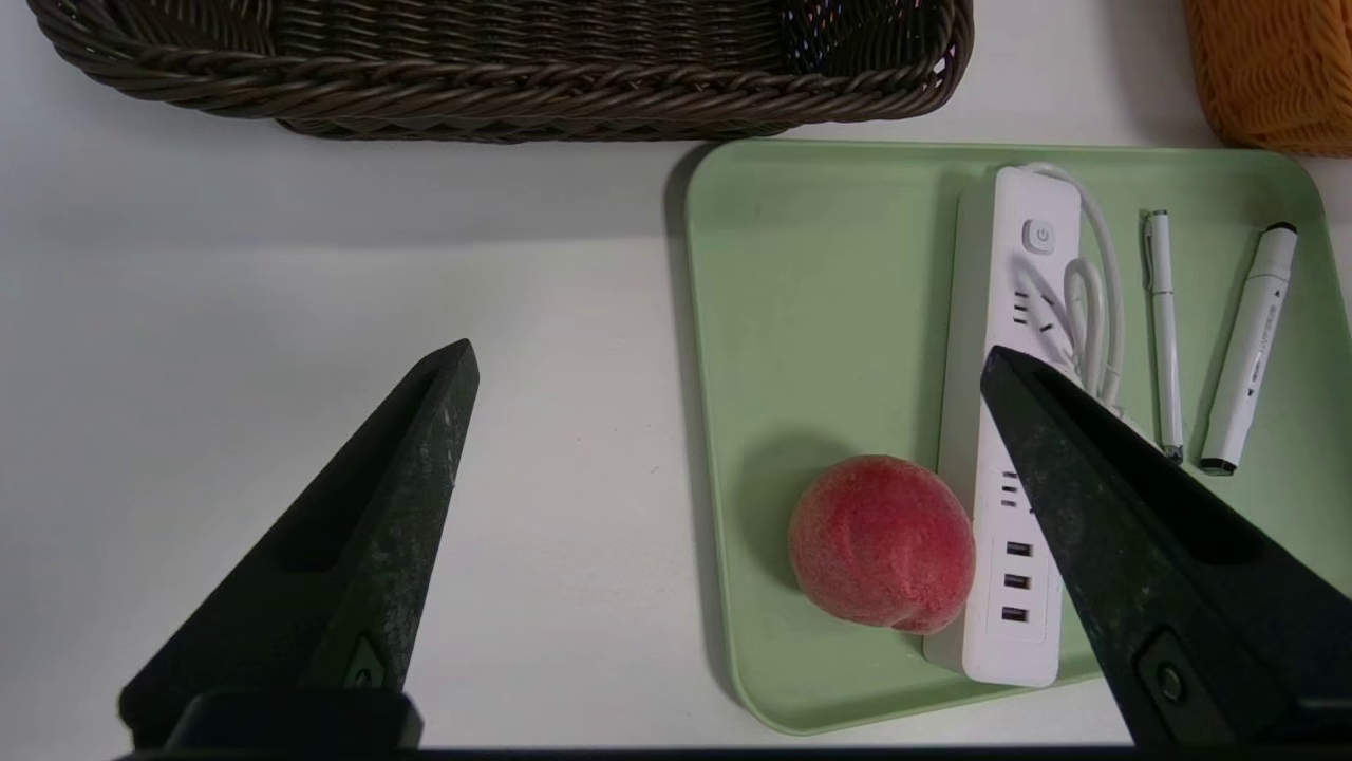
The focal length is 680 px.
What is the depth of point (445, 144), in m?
0.30
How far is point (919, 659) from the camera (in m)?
0.31
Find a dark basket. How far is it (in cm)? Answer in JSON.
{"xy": [507, 73], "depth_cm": 21.0}
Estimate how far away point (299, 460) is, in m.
0.27
